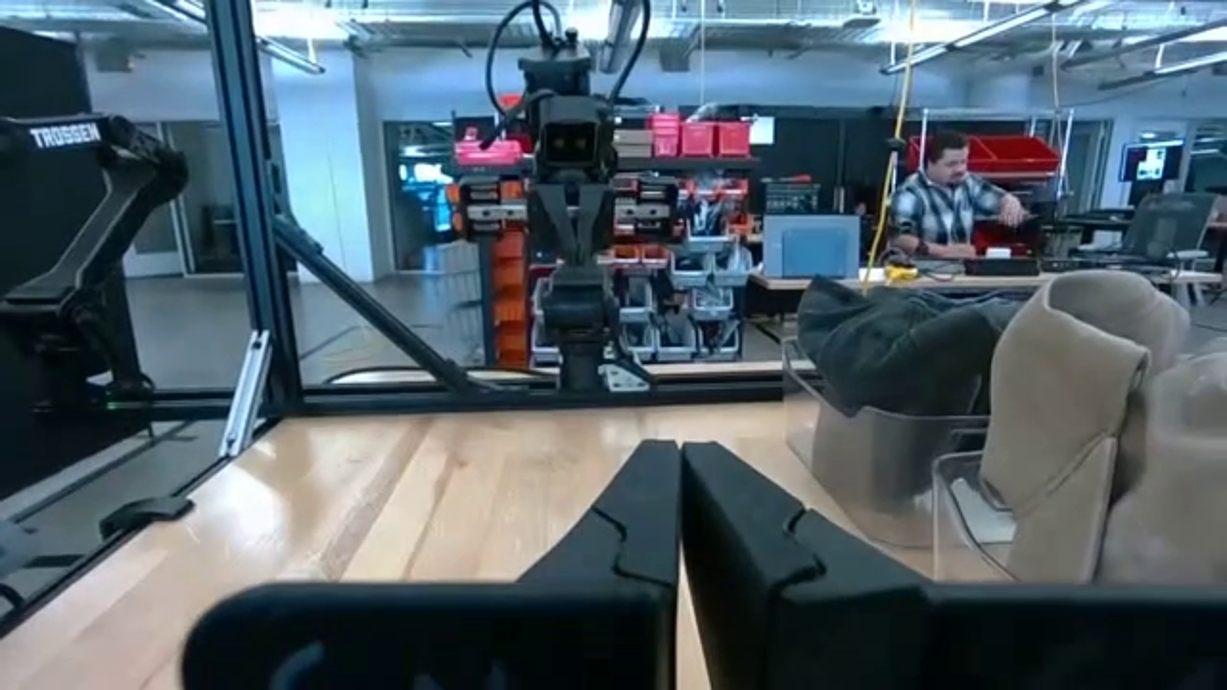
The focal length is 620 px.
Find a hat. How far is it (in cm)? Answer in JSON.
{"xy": [1055, 390], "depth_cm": 26.5}
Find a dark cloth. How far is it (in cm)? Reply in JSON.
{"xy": [896, 344], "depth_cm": 47.4}
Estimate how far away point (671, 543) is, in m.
0.067
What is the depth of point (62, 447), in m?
2.494
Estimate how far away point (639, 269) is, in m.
2.452
